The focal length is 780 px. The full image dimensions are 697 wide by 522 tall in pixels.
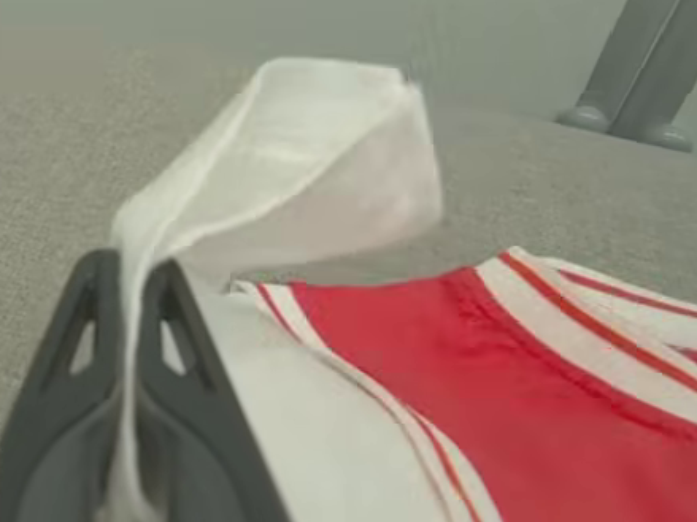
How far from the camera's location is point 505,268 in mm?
261

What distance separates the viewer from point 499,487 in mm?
207

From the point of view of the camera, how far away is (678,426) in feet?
0.775

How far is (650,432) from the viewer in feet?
0.766

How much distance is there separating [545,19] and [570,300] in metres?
0.459

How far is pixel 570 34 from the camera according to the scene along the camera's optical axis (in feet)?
2.200

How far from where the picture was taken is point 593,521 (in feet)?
0.681

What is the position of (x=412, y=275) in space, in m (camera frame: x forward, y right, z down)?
(0.265, 0.019, 0.004)

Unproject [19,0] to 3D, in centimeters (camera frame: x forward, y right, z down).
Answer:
(67.7, -30.0, -24.8)

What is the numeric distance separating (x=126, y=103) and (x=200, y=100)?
33 mm

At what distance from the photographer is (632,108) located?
2.322ft

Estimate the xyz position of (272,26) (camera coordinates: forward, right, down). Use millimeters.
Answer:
(680, -63, -204)

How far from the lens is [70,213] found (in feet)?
0.825

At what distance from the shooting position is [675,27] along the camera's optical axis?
663mm

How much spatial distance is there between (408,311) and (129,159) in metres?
0.115
